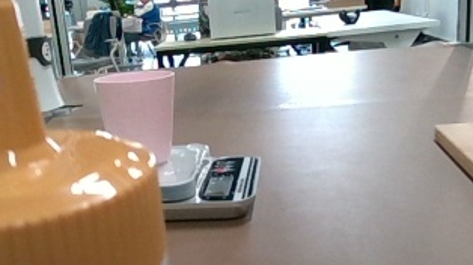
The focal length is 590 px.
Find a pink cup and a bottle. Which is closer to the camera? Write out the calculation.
Pink cup: pixel (134, 100), depth ≈ 52.3 cm
Bottle: pixel (18, 238), depth ≈ 8.4 cm
Comparison: 8.4 < 52.3
Closer: bottle
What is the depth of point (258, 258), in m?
0.428
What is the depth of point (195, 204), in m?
0.499
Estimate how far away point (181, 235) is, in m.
0.484
